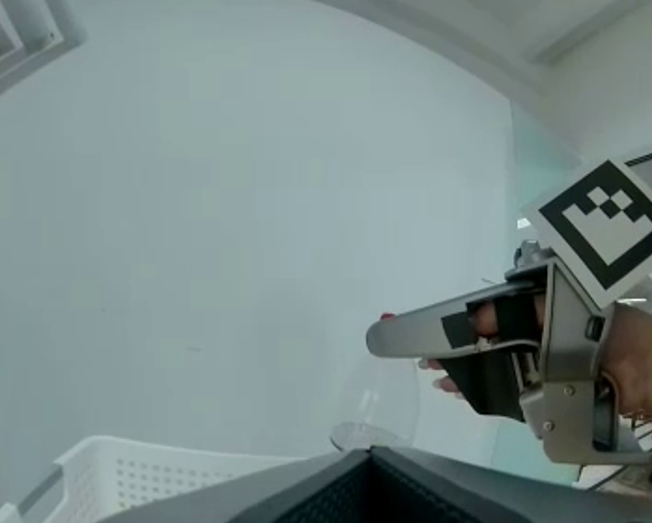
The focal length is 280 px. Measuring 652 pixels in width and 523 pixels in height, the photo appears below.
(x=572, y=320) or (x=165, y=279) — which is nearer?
(x=572, y=320)

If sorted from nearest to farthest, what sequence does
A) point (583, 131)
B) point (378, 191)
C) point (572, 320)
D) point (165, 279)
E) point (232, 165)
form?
point (572, 320) → point (165, 279) → point (232, 165) → point (378, 191) → point (583, 131)

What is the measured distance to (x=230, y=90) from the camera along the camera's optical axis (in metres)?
0.926

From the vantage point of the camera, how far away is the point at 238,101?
0.926 meters

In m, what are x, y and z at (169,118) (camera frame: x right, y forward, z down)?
(-0.513, 0.858, -0.472)

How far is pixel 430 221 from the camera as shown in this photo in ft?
3.418

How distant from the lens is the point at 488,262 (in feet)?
3.582

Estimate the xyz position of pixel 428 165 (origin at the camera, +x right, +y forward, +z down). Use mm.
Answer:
(403, 1087, -401)

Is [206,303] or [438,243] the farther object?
[438,243]

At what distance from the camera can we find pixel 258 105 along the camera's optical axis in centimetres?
94.3

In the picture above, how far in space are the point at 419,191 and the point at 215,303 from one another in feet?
2.688

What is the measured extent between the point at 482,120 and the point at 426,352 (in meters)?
1.517

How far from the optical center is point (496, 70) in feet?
5.535

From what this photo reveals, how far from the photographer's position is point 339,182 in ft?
3.174

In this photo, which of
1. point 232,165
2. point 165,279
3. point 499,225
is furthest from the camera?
point 499,225

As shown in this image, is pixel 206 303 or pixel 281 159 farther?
pixel 281 159

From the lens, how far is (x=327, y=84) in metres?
1.030

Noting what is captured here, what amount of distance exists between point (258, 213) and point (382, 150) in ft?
1.697

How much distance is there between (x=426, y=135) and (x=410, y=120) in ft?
0.306

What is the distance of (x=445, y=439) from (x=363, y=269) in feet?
2.449

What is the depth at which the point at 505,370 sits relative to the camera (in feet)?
0.524

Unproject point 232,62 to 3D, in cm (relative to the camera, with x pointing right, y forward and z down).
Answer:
(-35.2, 94.8, -72.7)
